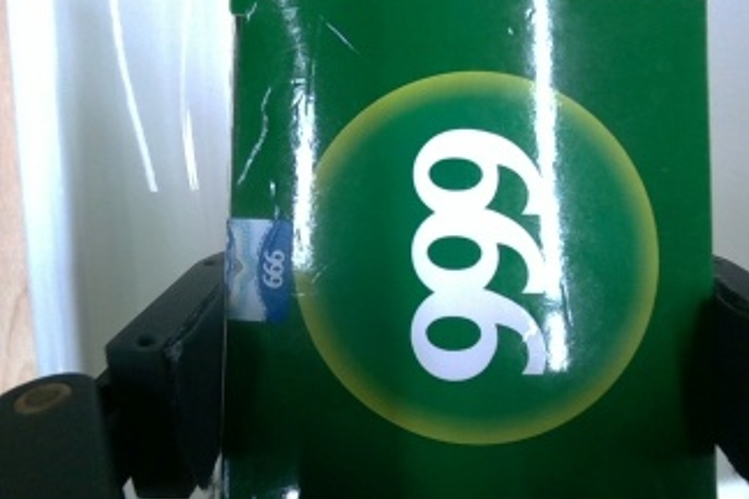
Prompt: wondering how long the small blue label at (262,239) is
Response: 15 mm

